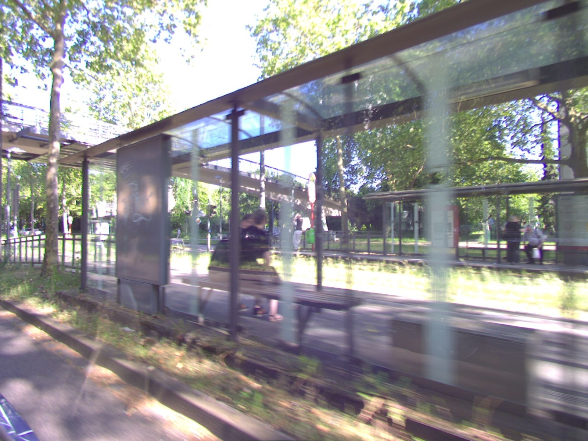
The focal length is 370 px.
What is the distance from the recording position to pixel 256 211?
3899mm

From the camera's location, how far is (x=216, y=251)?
13.8ft

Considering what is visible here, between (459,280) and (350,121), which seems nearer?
(350,121)

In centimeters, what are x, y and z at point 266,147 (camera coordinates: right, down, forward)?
(-43, -110, 569)

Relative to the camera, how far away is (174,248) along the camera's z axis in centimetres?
467

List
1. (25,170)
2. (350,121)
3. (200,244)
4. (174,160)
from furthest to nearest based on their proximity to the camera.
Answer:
1. (25,170)
2. (174,160)
3. (200,244)
4. (350,121)

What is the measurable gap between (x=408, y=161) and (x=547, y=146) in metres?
9.40

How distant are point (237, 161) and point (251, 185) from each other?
26cm

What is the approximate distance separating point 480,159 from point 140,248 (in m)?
26.3

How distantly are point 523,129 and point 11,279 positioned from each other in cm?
2380

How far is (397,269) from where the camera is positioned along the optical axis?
11865 mm

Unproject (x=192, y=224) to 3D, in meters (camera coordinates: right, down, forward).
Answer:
(-1.15, 0.04, 4.11)

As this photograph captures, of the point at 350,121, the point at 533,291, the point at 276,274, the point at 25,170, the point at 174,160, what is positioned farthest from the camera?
the point at 25,170

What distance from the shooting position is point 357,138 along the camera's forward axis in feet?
8.91

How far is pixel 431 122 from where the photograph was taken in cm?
236

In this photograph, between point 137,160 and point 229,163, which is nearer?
point 229,163

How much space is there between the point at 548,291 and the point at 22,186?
2435 inches

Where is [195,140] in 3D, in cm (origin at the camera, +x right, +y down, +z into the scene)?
(-112, -88, 412)

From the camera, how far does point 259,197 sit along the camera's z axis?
3.52 metres

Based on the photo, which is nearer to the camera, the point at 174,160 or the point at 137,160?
the point at 174,160

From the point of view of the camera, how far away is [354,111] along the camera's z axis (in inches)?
106

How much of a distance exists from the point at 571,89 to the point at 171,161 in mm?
3966

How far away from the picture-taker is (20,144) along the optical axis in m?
16.6
